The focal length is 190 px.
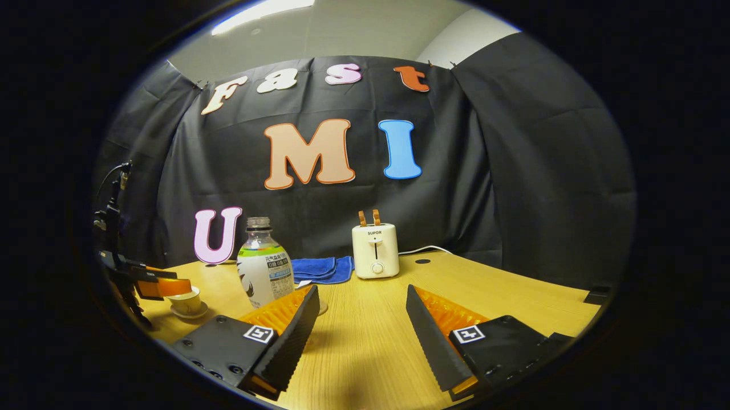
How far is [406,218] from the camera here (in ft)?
2.500

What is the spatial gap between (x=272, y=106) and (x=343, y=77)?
15.98 inches

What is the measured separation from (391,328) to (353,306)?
0.120m

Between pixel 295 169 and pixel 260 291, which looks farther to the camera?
pixel 295 169

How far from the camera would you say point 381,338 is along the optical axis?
0.691 ft

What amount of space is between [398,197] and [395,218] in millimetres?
101

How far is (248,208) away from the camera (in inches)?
27.46

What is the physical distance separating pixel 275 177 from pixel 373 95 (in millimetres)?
640

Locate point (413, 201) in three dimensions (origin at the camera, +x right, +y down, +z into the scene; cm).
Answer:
(21.1, -3.8, 76.6)

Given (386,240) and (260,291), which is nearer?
(260,291)

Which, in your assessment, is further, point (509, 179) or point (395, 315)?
point (509, 179)

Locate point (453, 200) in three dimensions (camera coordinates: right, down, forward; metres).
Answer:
(0.418, -0.051, 0.792)

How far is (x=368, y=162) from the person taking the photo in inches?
29.46

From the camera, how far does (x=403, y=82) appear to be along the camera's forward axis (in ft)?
2.480

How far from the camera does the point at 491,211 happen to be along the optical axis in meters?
0.780

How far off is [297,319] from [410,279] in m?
0.446

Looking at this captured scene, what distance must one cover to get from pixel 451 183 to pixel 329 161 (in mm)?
561

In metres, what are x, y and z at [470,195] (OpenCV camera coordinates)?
(0.511, -0.077, 0.780)

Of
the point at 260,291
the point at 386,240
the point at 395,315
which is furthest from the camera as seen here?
the point at 386,240

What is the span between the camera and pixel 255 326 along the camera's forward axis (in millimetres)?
64

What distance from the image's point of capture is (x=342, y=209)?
74.7cm

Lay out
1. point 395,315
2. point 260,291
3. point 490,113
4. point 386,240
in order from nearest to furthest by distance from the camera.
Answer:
point 260,291
point 395,315
point 386,240
point 490,113

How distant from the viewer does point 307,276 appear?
0.500 m
